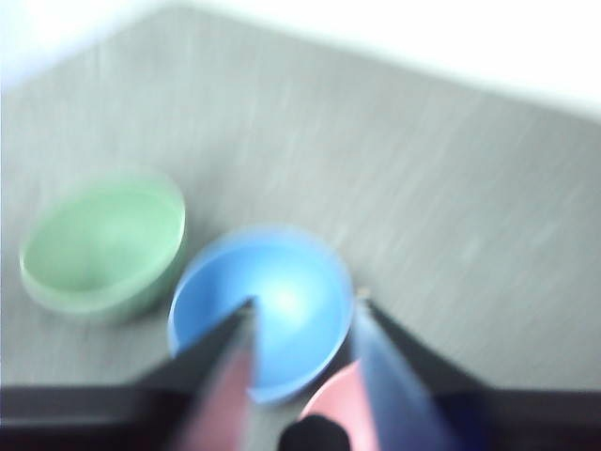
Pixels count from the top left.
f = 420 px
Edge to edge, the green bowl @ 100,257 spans 14.7 cm.
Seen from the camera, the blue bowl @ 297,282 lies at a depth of 41.3 cm.
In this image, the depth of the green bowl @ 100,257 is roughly 46.5 cm.
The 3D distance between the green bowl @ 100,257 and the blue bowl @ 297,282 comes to 22.3 cm.
